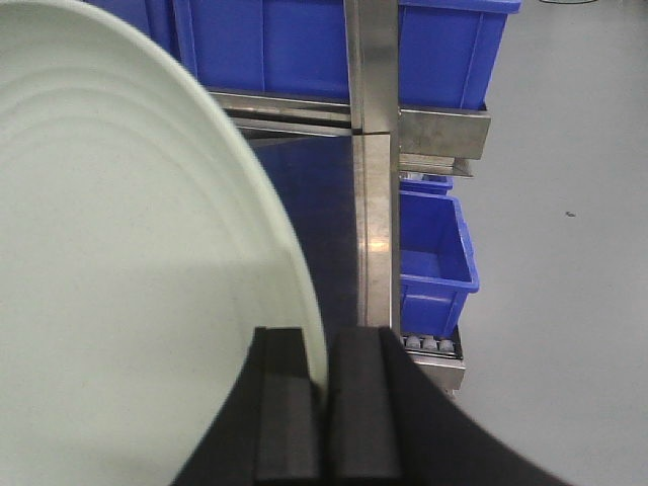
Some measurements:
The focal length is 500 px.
(1) which of point (629, 259) and point (539, 118) does the camera see from farther away
Solution: Point (539, 118).
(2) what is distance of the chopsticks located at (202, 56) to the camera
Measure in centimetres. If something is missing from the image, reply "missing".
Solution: missing
(3) what depth is the green plate located at (133, 263) at
Measure in centimetres. If something is missing from the image, reply "missing".
Solution: 14.6 cm.
